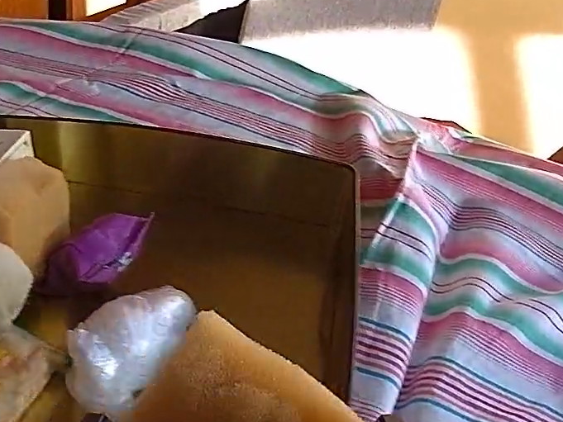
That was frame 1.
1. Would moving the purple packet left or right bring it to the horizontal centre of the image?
right
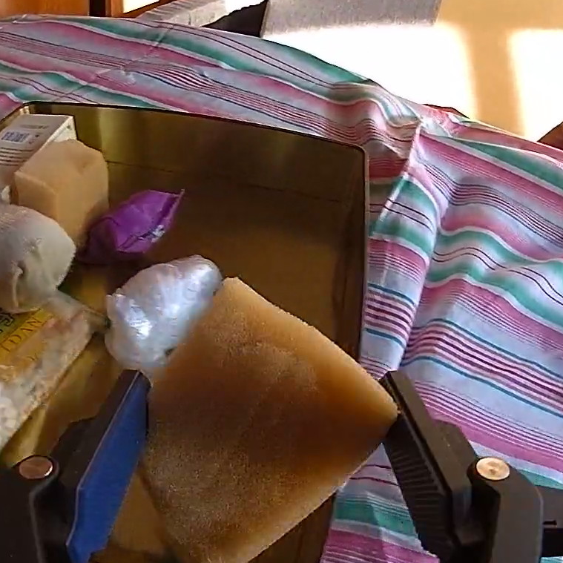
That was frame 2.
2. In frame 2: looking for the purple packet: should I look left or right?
left
